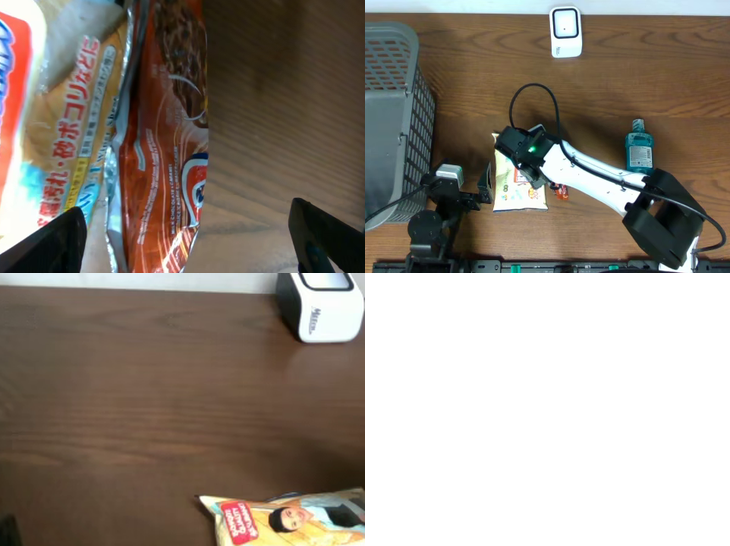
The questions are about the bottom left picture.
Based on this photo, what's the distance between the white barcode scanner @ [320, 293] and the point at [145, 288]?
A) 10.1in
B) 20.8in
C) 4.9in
A)
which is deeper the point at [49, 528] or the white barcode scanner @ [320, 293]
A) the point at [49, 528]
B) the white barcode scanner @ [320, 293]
B)
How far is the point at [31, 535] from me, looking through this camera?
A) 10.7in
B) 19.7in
A)
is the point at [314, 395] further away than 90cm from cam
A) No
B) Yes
A)
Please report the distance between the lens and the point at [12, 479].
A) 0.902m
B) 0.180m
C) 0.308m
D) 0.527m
C)
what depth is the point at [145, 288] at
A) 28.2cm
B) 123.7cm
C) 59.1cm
C)
